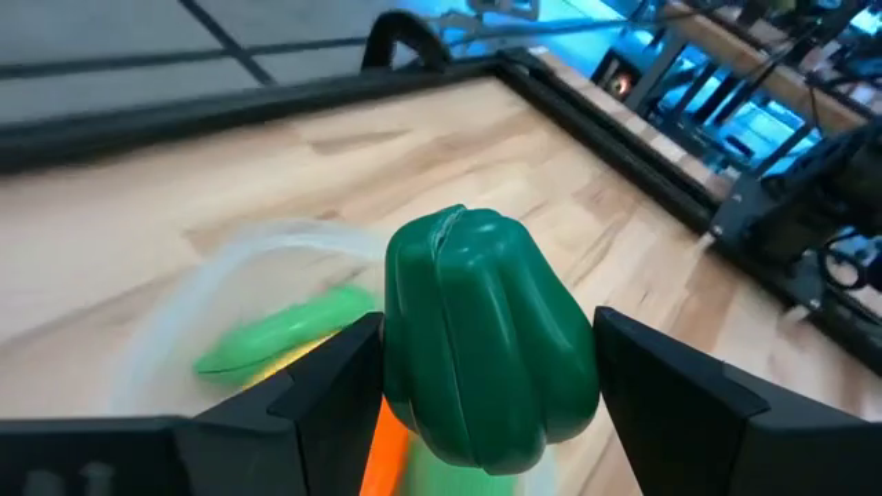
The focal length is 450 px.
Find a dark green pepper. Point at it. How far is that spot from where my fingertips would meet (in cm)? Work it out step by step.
Where the fingertips would meet: at (486, 331), depth ~ 11.0 cm
Dark green pepper: at (491, 386), depth ~ 8.4 cm
Ahead = object depth - fingertip depth = 8.4 - 11.0 = -2.6 cm
Right of the fingertips ~ -0.1 cm
Down from the fingertips ~ 0.6 cm
Distance = sqrt(ahead**2 + right**2 + down**2) = sqrt((-2.6)**2 + (-0.1)**2 + 0.6**2) = 2.7 cm
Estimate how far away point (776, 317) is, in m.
0.427
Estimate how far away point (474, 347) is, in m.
0.084
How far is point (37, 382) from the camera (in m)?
0.183
